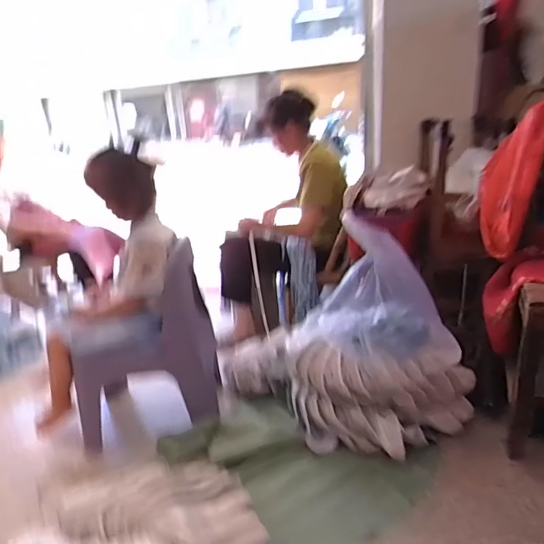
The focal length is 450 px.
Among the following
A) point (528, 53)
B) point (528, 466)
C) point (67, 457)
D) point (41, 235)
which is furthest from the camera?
point (41, 235)

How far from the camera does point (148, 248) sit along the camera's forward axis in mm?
1186

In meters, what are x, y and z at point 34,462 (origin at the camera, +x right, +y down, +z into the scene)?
(-0.689, 0.553, 1.276)

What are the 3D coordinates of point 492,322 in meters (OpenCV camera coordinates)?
(0.605, 0.138, 1.213)

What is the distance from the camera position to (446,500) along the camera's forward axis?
3.390 feet

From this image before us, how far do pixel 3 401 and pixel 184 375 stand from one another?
79.4 centimetres

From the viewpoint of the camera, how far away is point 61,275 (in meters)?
2.271

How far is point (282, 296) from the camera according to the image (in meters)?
1.873

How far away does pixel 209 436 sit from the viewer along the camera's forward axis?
118.3 cm

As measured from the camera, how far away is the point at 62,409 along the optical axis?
130.5cm

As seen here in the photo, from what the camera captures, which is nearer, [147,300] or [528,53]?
[147,300]

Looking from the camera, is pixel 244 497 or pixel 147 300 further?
pixel 147 300

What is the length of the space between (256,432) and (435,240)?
2.732ft

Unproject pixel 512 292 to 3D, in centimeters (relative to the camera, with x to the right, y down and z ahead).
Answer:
(59.7, 5.2, 109.7)

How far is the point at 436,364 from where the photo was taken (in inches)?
44.26

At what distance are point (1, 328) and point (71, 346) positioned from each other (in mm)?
779

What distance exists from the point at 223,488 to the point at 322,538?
242mm

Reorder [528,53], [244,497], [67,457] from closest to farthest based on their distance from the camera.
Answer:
[244,497]
[67,457]
[528,53]

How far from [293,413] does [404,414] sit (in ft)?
1.042

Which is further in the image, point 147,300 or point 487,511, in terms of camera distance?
point 147,300

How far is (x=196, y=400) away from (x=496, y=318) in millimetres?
865

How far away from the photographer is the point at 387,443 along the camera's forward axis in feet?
3.733

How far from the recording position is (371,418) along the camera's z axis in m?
1.148
